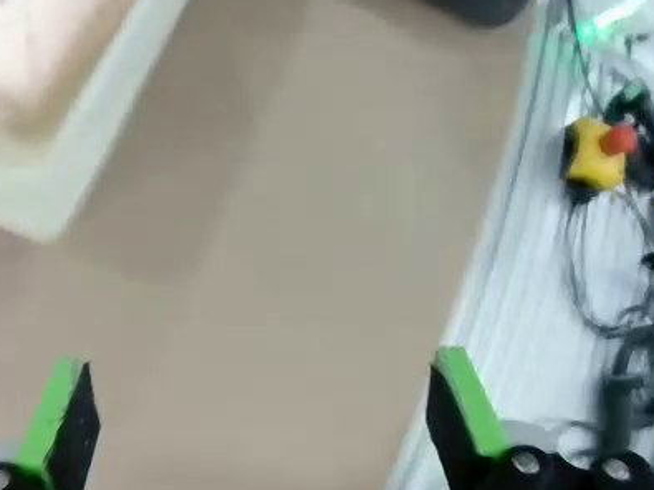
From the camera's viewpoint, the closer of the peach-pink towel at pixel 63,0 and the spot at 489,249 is the peach-pink towel at pixel 63,0.
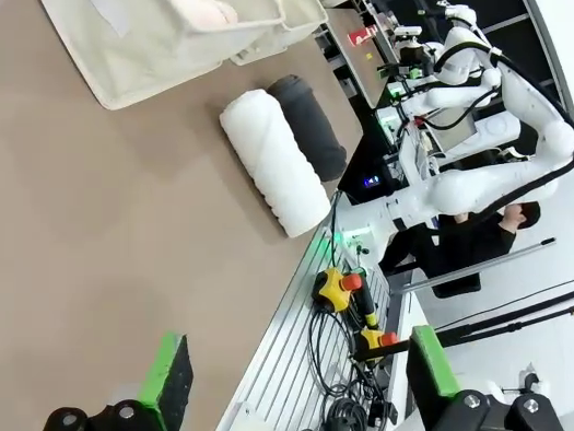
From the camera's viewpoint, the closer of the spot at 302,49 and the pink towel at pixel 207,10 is the pink towel at pixel 207,10.
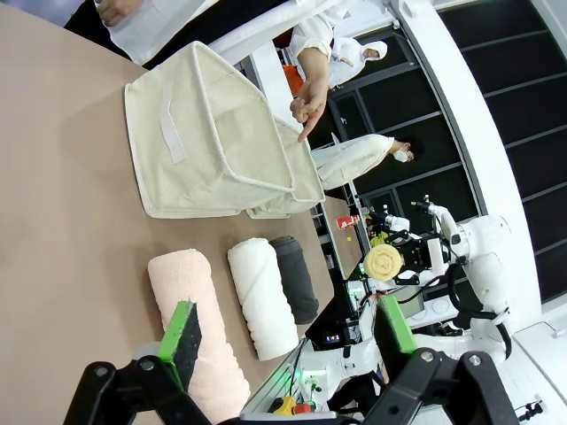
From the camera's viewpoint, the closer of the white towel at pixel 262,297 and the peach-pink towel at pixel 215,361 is the peach-pink towel.
